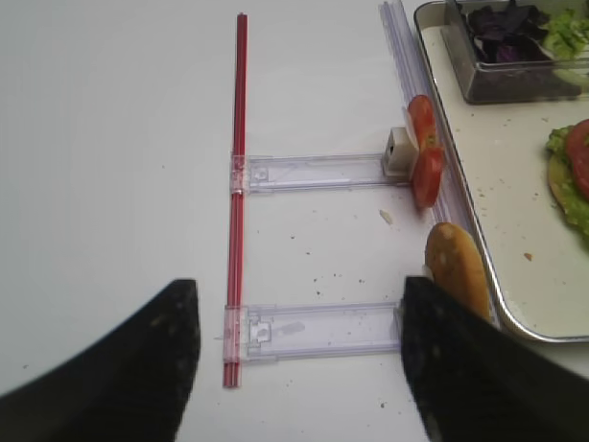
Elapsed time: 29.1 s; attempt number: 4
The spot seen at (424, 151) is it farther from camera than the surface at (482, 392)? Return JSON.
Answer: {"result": true}
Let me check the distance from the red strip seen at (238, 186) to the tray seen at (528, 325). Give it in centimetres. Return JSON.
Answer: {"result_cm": 25}
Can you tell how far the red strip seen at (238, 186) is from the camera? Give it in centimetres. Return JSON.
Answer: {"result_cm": 40}
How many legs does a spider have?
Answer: Eight
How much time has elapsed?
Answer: 29.1 s
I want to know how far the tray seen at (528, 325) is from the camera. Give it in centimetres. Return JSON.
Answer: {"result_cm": 33}
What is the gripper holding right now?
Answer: Nothing that can be seen
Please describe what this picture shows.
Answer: A white surface with a long red strip and clear plastic bars, next to a metal tray and a bin with food and leafy greens, with blurry dark shapes at the bottom edge.
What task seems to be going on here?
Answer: It looks like a sandwich or burger is being put together.
